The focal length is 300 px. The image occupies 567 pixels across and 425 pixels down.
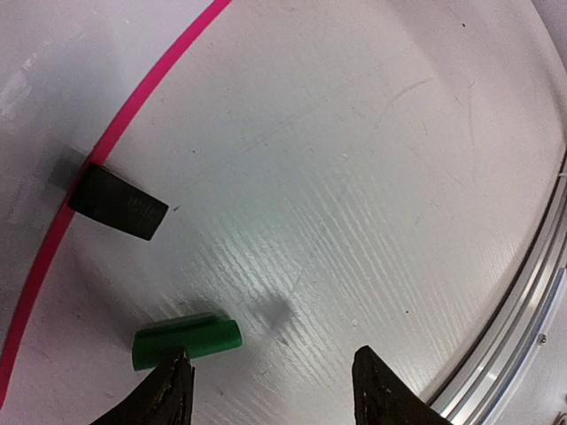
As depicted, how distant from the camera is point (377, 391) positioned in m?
0.07

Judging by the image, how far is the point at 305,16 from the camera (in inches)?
5.21

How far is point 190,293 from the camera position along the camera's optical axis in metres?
0.11

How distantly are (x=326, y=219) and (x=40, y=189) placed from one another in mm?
107

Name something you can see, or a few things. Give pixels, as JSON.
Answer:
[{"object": "green cap", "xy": [186, 343]}]

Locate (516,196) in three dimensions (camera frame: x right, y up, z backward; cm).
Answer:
(19.4, 0.9, -19.0)

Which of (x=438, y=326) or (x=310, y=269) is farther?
(x=438, y=326)

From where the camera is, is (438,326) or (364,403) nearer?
(364,403)

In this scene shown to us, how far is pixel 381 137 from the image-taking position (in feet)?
0.47

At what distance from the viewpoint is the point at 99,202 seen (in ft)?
0.23

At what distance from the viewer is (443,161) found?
0.16m

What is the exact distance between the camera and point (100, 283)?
0.10 m

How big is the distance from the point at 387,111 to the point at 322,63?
0.04 meters

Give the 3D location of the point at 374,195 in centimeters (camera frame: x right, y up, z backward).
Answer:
(4.7, 0.6, -13.8)

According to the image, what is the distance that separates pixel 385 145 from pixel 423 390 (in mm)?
147

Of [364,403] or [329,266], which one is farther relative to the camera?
[329,266]

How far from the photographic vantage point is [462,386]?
14.7cm

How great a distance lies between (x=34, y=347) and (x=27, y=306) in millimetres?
35
